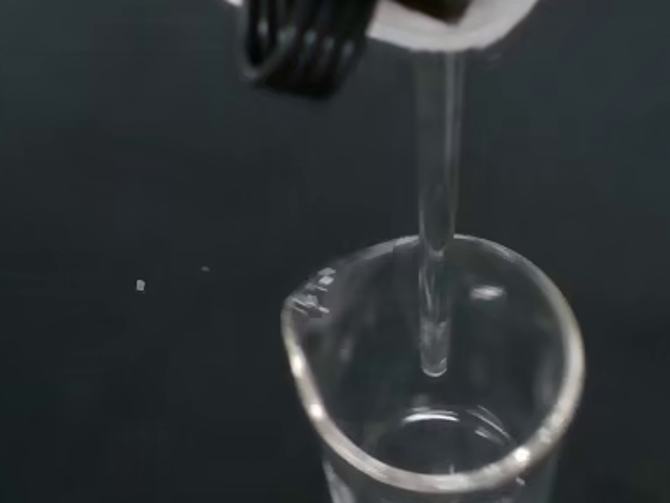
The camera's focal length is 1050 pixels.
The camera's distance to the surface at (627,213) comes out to 38.8 cm.
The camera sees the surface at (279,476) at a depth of 34.6 cm.
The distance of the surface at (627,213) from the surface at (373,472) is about 18.8 cm.
